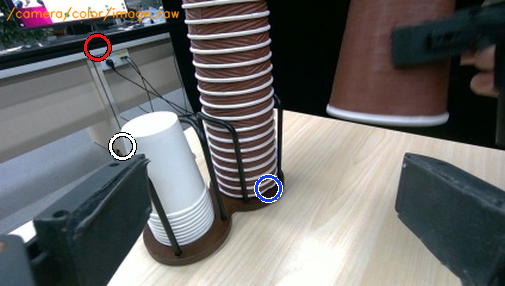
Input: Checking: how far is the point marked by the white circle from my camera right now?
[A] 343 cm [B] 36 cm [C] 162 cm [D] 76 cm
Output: C
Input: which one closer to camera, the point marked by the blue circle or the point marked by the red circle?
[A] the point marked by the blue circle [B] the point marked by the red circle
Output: A
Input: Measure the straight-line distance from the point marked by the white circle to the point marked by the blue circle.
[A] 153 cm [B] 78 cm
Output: A
